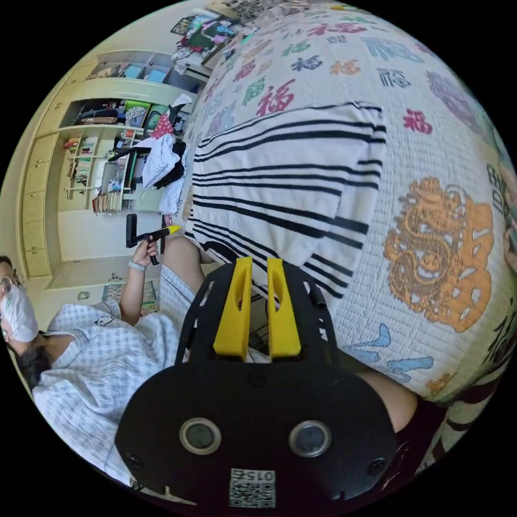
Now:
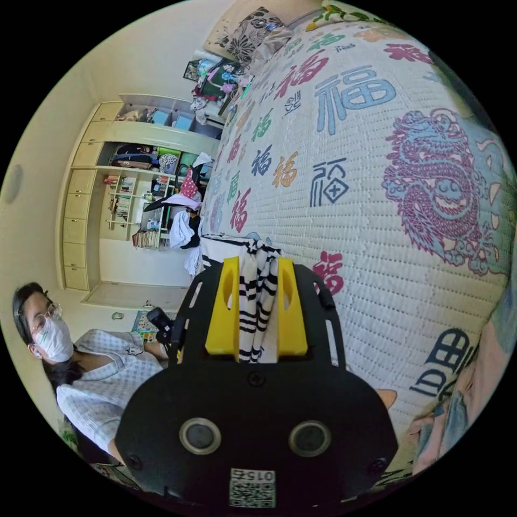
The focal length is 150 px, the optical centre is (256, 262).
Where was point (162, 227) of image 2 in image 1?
[125, 186]
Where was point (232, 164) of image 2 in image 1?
[244, 79]
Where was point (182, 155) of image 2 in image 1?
[152, 107]
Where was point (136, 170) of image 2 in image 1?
[100, 126]
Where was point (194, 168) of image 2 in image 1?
[172, 108]
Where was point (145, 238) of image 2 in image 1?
[106, 201]
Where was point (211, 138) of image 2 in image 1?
[185, 90]
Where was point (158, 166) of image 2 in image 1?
[123, 121]
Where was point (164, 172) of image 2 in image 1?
[130, 125]
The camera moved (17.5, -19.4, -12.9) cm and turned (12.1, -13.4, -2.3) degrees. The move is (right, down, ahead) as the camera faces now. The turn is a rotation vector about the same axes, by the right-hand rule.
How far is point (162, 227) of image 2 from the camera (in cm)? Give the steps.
Match in image 1: (125, 186)
Lens distortion: too large to triangulate
Estimated depth ≈ 241.8 cm
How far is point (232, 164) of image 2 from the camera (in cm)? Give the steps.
Match in image 1: (244, 79)
Lens distortion: too large to triangulate
Estimated depth ≈ 56.7 cm
